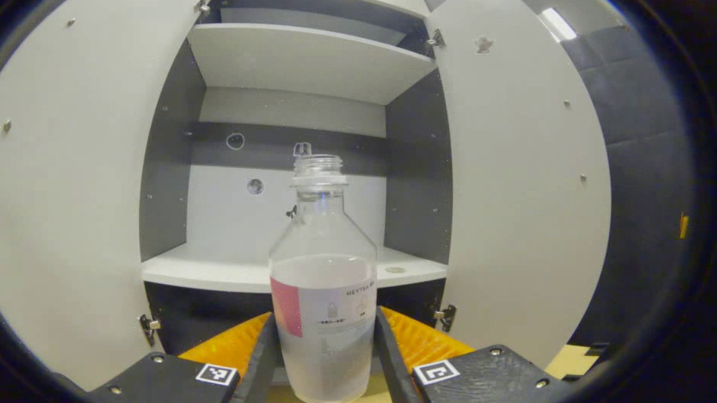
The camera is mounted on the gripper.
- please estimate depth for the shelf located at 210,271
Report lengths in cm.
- I'd say 29.5 cm.
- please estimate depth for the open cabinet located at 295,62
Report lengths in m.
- That's 0.433 m.
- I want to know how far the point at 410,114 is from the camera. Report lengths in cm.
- It's 54.8 cm away.
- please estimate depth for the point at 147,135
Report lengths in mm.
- Estimated at 234 mm.
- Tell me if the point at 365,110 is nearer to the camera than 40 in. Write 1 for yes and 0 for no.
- 1
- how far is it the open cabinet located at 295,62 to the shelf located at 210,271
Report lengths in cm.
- They're about 48.4 cm apart.
